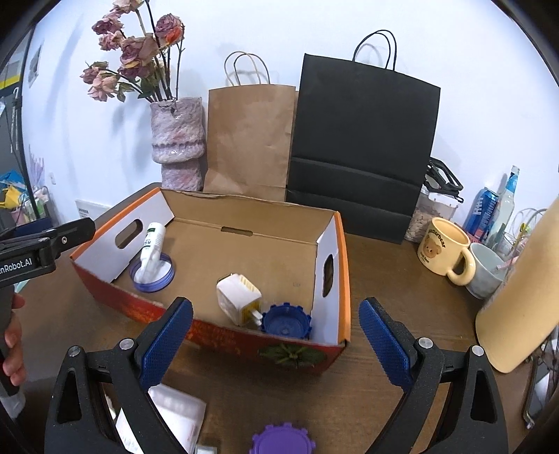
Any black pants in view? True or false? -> false
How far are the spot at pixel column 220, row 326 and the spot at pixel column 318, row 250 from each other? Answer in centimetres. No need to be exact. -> 22 cm
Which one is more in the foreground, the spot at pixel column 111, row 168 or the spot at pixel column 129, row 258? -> the spot at pixel column 129, row 258
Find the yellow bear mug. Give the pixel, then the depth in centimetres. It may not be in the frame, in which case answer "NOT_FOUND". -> column 444, row 246, 29 cm
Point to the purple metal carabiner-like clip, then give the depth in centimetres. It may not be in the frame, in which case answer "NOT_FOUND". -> NOT_FOUND
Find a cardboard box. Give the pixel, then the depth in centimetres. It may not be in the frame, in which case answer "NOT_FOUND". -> column 244, row 217, 36 cm
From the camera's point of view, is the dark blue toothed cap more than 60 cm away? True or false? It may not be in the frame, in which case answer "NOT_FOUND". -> false
